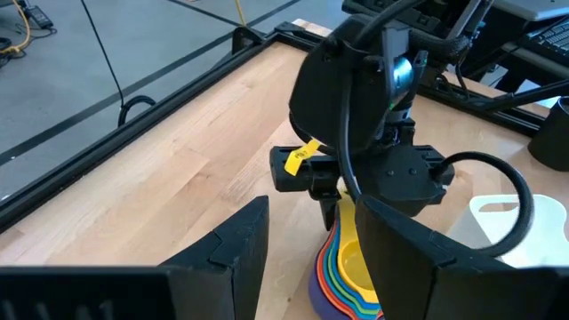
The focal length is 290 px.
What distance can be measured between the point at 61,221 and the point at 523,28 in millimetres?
1051

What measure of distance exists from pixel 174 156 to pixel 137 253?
0.147m

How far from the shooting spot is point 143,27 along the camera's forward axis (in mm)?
2378

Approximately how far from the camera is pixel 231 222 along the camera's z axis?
0.082 meters

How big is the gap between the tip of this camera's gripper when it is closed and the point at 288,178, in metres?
0.136

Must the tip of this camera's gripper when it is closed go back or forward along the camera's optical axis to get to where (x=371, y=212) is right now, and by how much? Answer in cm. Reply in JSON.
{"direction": "back", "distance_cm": 2.0}

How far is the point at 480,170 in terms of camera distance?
1.622ft

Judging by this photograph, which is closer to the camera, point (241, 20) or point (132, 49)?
point (132, 49)

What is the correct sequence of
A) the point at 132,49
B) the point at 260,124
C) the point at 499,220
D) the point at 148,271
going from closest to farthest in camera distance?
the point at 148,271 → the point at 499,220 → the point at 260,124 → the point at 132,49

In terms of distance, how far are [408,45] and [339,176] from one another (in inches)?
4.63

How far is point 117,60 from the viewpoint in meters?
2.000

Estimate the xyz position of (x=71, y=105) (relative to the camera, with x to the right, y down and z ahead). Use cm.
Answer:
(-127.2, -34.0, 168.1)

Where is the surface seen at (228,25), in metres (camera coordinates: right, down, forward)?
(-0.544, -1.271, 2.645)

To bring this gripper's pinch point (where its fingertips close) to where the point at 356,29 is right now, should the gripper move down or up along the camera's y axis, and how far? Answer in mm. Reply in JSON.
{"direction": "up", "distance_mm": 91}

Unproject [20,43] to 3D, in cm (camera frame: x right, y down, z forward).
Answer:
(-187.0, -84.0, 200.0)

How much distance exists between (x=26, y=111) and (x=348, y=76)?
6.824 feet

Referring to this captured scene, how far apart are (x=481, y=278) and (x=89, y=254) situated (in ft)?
1.164

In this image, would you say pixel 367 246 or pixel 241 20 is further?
pixel 241 20

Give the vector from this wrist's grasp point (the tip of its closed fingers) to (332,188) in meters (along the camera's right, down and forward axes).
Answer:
(0.032, 0.005, 0.153)

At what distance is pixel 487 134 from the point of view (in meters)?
0.575

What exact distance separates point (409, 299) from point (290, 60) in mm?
641

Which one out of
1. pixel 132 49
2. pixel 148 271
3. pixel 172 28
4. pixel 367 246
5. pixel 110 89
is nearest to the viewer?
pixel 148 271

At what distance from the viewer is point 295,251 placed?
1.111 ft

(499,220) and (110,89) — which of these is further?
(110,89)

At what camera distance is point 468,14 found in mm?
174

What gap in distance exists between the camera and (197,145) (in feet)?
1.417

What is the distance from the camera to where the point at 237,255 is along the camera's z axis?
0.064 meters
